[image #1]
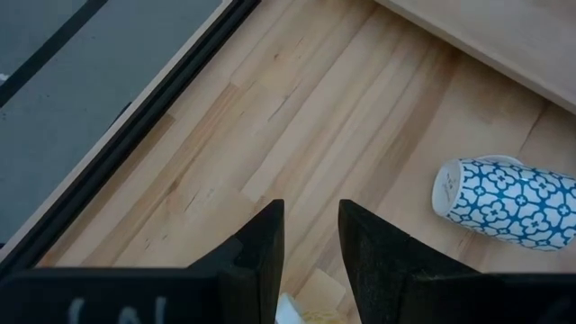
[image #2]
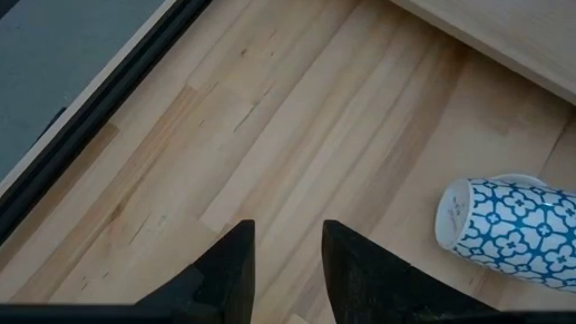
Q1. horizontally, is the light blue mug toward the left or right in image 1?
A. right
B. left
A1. A.

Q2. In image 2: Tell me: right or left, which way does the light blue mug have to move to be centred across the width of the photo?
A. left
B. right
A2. A.

